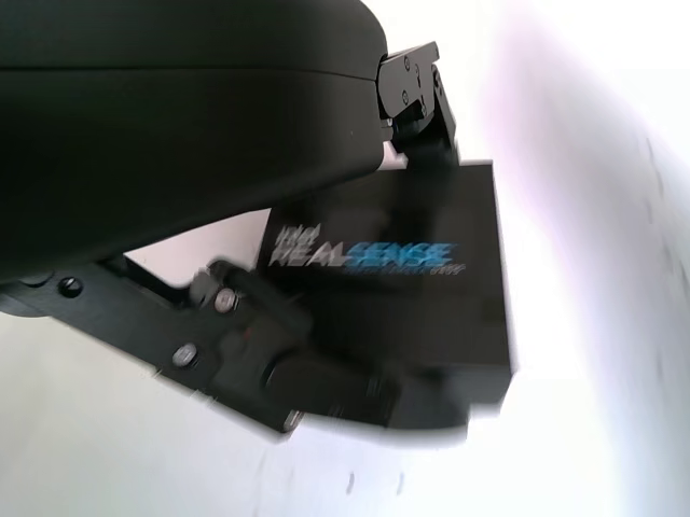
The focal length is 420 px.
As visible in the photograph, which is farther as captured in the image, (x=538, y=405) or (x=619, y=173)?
(x=619, y=173)

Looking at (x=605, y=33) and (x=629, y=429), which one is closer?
(x=629, y=429)

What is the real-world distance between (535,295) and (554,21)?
188 millimetres

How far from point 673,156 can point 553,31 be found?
0.108m

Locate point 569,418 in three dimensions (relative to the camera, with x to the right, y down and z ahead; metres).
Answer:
(0.096, 0.070, 0.179)

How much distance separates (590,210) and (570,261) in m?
0.033

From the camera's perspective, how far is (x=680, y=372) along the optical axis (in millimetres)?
180

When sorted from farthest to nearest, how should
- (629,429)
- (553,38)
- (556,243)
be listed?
(553,38) > (556,243) > (629,429)

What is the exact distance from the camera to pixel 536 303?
7.99 inches

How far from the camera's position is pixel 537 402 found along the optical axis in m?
0.184

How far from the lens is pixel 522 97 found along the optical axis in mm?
255

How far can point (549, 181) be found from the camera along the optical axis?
0.757ft

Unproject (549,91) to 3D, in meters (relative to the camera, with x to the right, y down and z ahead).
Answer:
(0.124, -0.099, 0.253)

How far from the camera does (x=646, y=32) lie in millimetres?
255

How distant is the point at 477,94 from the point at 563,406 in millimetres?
184

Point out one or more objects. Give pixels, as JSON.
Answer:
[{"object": "box", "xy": [421, 292]}]

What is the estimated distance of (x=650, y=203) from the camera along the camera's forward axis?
218 mm

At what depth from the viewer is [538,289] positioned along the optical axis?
206 millimetres
